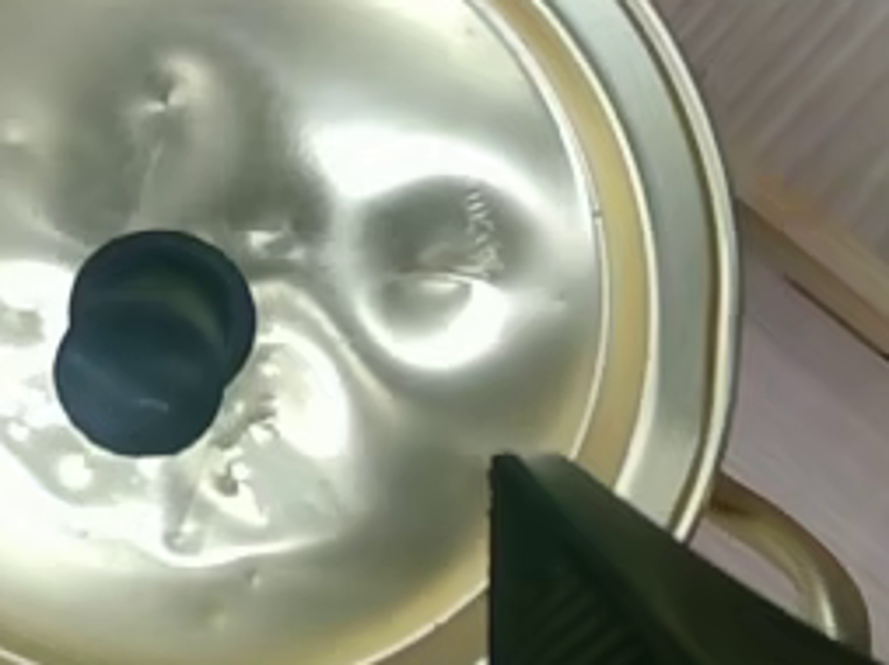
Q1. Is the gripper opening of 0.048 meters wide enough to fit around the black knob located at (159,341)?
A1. Yes

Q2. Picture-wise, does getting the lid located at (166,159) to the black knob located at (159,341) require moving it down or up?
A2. down

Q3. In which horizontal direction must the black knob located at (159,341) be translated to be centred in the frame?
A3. right

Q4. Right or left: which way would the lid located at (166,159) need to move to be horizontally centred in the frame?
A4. right

